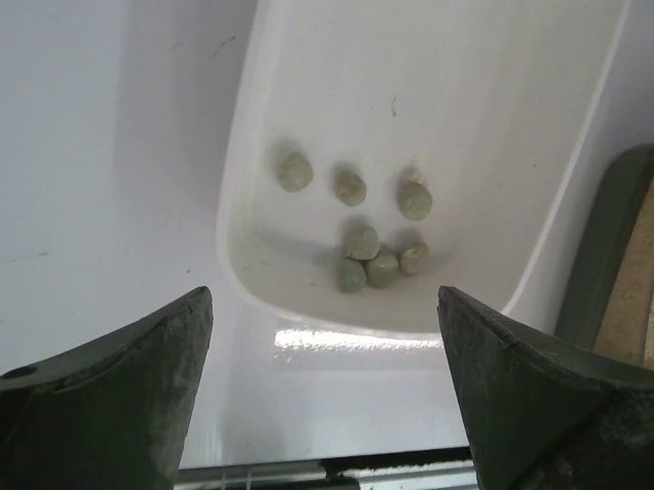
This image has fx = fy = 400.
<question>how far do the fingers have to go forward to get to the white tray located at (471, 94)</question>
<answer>The white tray located at (471, 94) is 10.6 inches ahead.</answer>
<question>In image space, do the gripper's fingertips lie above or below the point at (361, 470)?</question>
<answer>In the photo, the gripper's fingertips are above the point at (361, 470).</answer>
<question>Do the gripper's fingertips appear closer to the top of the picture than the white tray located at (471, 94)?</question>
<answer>No.</answer>
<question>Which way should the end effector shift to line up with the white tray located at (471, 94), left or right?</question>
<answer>Right!</answer>
